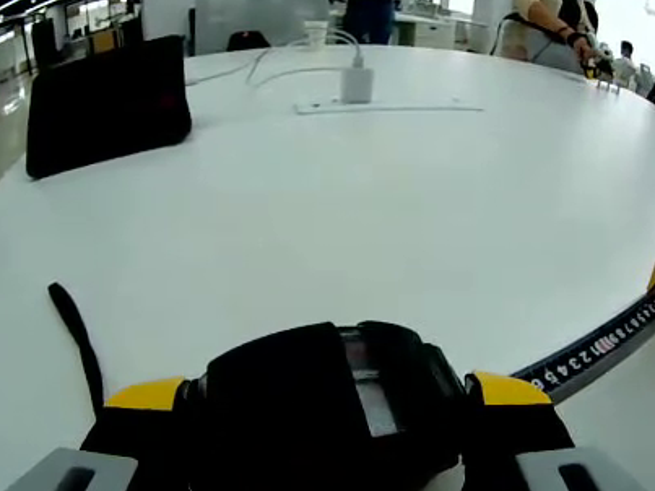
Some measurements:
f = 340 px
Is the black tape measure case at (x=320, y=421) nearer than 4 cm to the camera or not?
No

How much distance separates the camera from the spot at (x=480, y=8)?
It's 456.5 cm away.

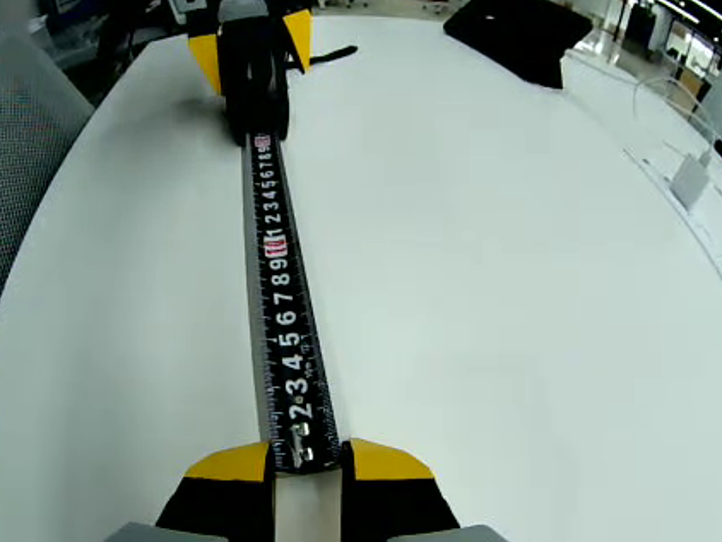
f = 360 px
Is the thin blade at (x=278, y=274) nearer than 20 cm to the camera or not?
Yes

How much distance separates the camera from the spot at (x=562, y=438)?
It's 13.6 cm away.

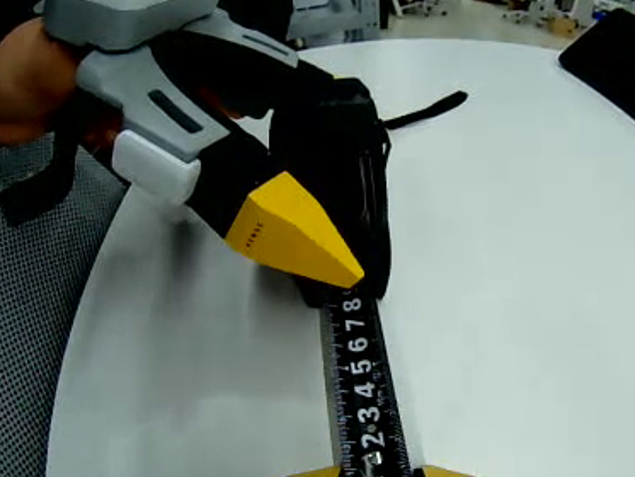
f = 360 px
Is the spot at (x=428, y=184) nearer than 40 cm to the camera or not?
Yes

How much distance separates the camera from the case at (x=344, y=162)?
It's 14.2 cm away.

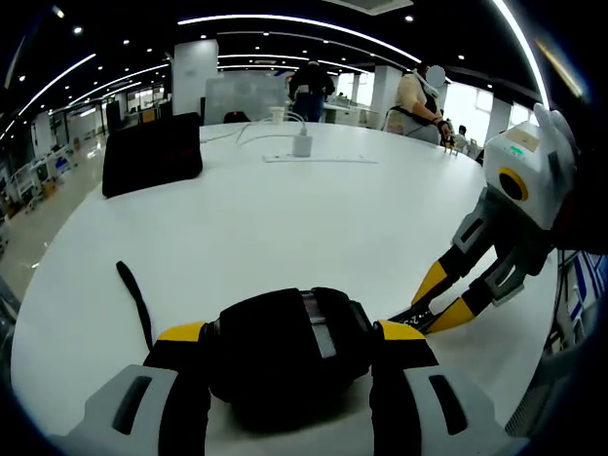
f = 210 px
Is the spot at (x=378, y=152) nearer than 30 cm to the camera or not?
No

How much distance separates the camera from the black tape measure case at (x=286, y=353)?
It's 6.4 cm away.

